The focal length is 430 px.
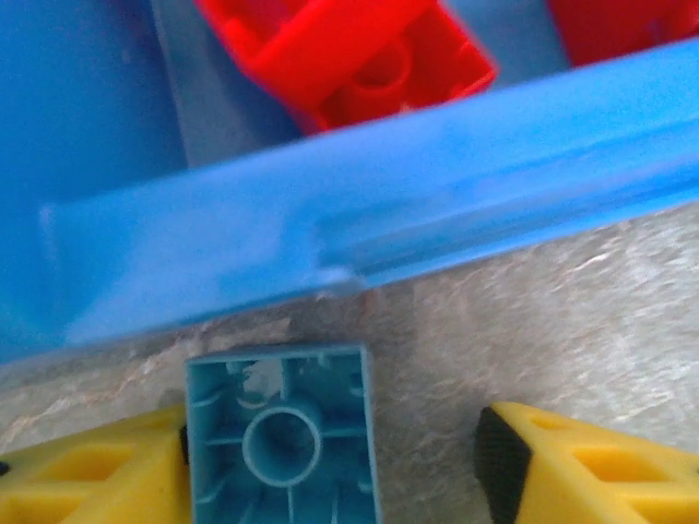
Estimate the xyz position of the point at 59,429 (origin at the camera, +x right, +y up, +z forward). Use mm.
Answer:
(-64, -38, 96)

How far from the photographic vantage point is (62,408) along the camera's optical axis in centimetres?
9.6

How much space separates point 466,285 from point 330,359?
0.038m

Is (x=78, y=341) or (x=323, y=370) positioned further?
(x=323, y=370)

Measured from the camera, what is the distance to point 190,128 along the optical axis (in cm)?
10.2

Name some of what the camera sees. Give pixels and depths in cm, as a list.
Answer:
- light blue lego (282, 437): 8.0 cm

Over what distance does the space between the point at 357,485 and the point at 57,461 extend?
0.049 m

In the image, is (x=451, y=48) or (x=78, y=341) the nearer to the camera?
(x=78, y=341)

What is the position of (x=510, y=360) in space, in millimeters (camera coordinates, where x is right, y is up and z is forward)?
(38, -22, 97)

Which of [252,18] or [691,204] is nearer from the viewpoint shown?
[252,18]

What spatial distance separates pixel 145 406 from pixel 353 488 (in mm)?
51

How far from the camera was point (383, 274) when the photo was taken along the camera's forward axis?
0.071 metres

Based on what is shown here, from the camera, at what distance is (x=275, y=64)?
0.063 meters

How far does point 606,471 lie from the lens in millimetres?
71

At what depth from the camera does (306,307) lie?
0.099 metres

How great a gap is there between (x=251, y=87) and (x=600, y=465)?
0.345 ft

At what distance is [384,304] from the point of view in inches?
3.88

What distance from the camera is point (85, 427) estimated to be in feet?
0.315
